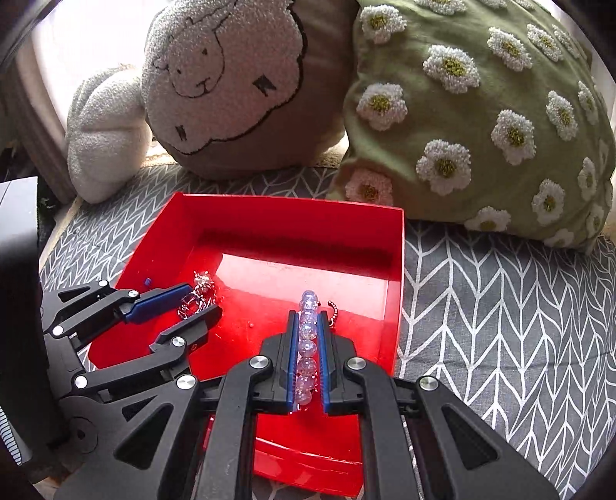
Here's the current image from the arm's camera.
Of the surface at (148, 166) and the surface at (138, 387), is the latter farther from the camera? nope
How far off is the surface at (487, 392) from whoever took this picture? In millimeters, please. 116 mm
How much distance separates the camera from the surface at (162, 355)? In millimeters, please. 97 mm
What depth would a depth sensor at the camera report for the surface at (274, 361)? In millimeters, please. 83 mm
